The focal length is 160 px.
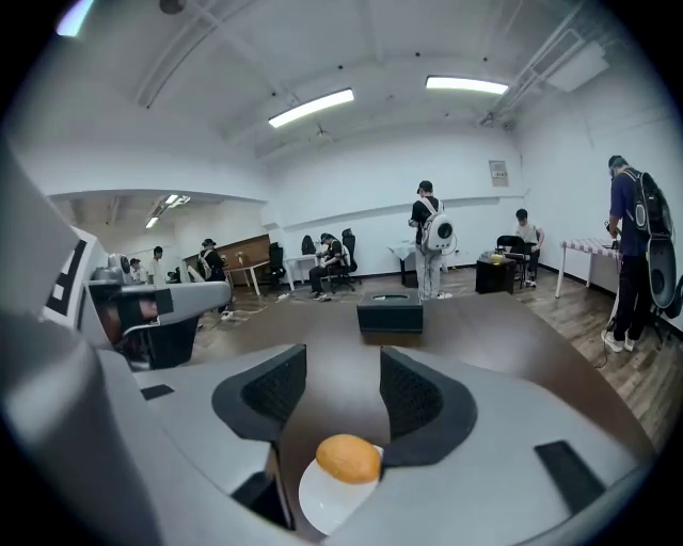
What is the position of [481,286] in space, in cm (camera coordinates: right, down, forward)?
(210.1, 26.7, 199.4)

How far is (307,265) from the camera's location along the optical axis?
13.781 ft

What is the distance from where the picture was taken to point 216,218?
476.1 centimetres

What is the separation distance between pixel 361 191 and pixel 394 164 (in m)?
0.938

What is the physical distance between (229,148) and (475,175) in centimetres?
525.3

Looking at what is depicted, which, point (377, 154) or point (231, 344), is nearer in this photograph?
point (231, 344)

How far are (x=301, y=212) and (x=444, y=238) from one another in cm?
326.0

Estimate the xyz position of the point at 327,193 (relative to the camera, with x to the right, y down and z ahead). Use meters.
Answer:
(-0.351, -1.769, 3.611)

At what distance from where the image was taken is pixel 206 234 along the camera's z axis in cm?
505.2

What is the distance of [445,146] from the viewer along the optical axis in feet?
8.702

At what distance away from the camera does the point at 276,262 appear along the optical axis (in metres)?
4.042

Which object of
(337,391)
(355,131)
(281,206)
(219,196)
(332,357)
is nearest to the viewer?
(337,391)

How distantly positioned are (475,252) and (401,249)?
210.3cm

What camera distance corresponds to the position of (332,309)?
0.755m

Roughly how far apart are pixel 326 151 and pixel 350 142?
61.8 cm

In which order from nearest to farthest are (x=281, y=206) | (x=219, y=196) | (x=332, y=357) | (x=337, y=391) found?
(x=337, y=391) < (x=332, y=357) < (x=219, y=196) < (x=281, y=206)

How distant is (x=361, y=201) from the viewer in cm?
347.1

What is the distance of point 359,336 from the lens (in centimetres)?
52.3

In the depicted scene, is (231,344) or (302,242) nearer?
(231,344)

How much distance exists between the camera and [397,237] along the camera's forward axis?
11.459ft

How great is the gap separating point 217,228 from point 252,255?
1918 millimetres

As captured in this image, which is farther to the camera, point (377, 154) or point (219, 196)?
point (377, 154)

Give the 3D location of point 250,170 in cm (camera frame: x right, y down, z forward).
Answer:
(-214.1, -230.4, 315.6)
